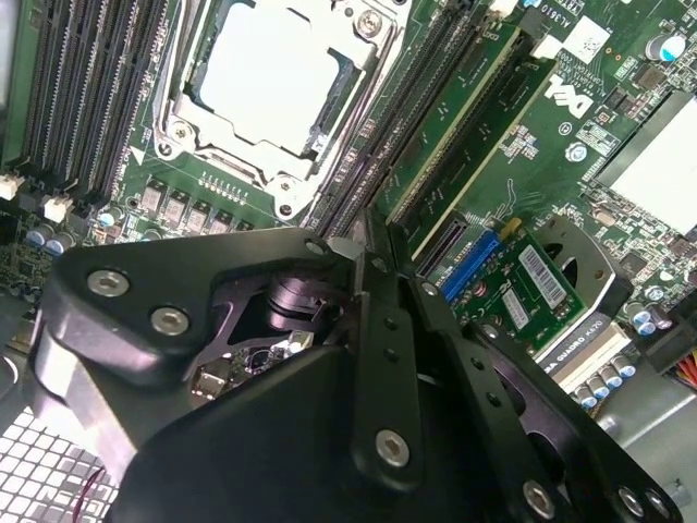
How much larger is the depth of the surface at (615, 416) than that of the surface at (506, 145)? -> around 6.0 cm
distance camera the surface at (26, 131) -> around 17.5 cm
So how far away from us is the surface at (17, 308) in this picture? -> around 21.8 cm
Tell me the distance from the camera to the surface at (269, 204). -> around 19.2 cm
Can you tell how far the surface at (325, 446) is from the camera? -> around 6.8 cm
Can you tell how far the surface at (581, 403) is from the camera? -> around 23.9 cm
